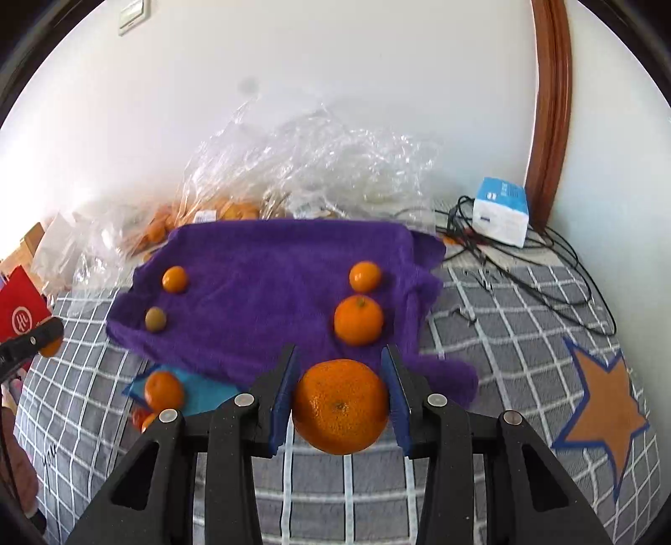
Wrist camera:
The checked bed cover seen at (503, 335) lies at a distance from the mandarin seen at (341, 406) of about 20.0 cm.
The 3D distance between the point at (277, 162) and the purple towel seen at (268, 293) comes to 23.5 cm.
The depth at the mandarin seen at (341, 406) is 8.7 cm.
Of the point at (153, 171) and the purple towel seen at (268, 293), the camera is closer to the purple towel seen at (268, 293).
Measured from the camera, the point at (235, 382) is 19.1 cm away.
For the checked bed cover seen at (503, 335) versus the point at (277, 162), the deeper object is the point at (277, 162).
The camera sees the point at (261, 216) at a depth of 36.4 cm.
Measured point to point, the point at (338, 298) and the point at (153, 171) are 48.9 cm apart.
